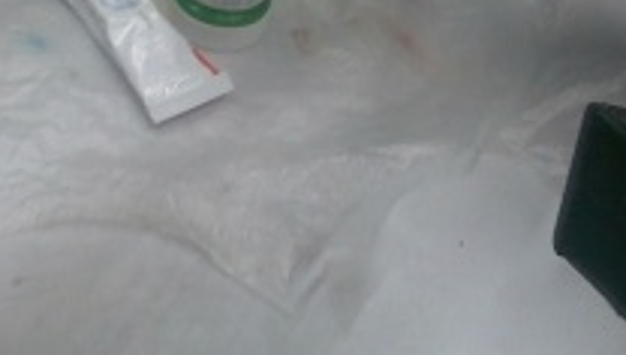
What's the camera's distance to the tube at 112,1?
23.3 cm
How far away from the viewer does point 182,124 sit?
22.6 cm
How far into the scene is point 239,4, counting from the camera?
24.1 cm
how far between point 239,4 and the tube at 112,1
4.7 cm
Point 350,269 — depth?
21.2 cm
Given 40 cm, is point 404,127 nearer the camera than that? True or false?
True
